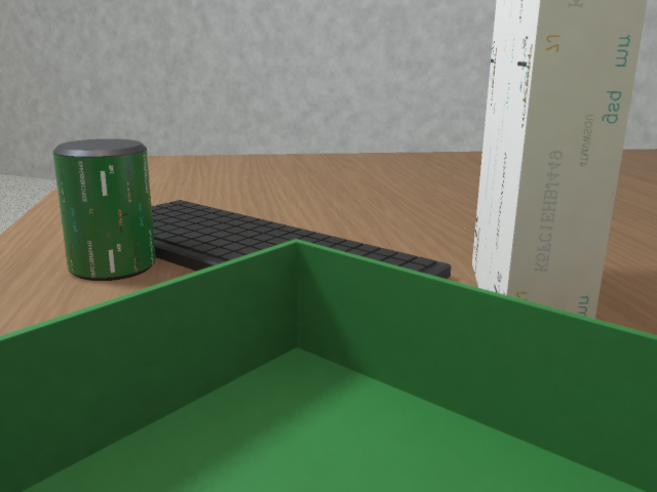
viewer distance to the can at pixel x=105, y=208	48.6 cm
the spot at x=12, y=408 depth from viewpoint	25.1 cm
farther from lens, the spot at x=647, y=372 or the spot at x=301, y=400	the spot at x=301, y=400
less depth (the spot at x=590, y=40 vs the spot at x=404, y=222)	the spot at x=590, y=40
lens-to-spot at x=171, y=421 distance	31.2 cm
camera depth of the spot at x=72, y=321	26.4 cm
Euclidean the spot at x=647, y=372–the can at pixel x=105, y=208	39.9 cm
